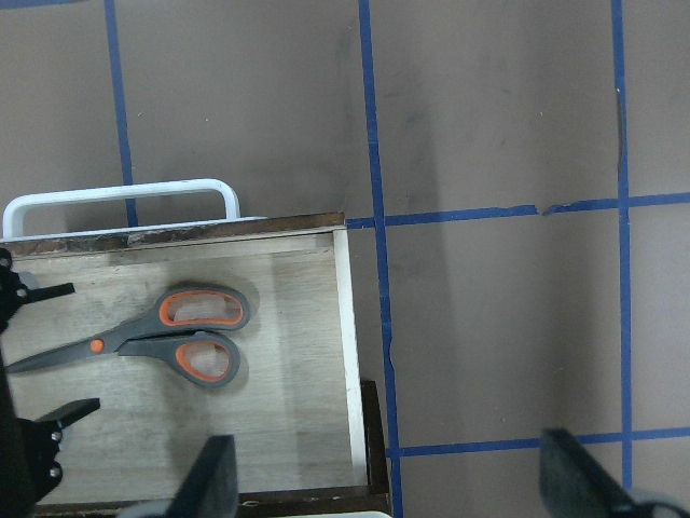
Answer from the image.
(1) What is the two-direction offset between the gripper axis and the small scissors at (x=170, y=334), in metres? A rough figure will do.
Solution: left: 0.15 m and down: 0.02 m
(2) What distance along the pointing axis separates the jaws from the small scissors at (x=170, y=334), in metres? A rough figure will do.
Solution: ~0.22 m
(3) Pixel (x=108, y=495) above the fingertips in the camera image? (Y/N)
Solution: N
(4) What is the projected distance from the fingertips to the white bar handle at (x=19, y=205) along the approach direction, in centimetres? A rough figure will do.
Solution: ~20 cm
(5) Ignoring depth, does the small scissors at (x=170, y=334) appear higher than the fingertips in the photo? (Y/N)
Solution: Y
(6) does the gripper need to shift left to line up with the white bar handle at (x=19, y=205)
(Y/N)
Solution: Y
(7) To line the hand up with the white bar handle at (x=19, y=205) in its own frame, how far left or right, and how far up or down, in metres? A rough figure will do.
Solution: left: 0.25 m and up: 0.08 m
